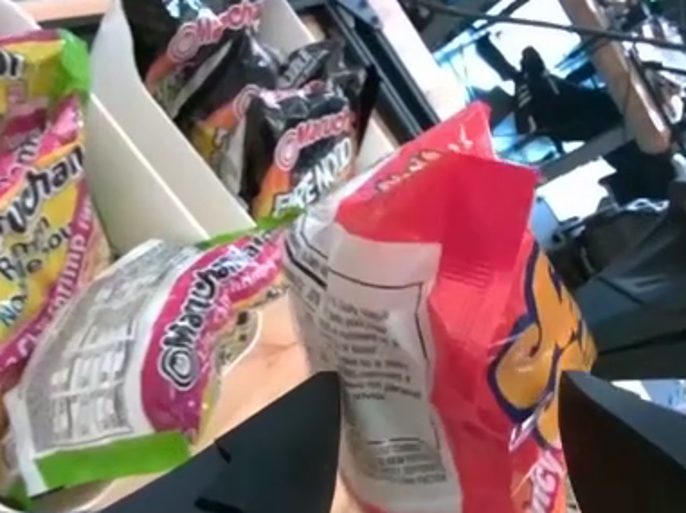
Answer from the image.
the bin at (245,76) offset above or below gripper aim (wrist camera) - 0.061 meters up
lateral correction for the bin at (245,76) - left
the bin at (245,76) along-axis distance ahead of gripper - 0.246 meters
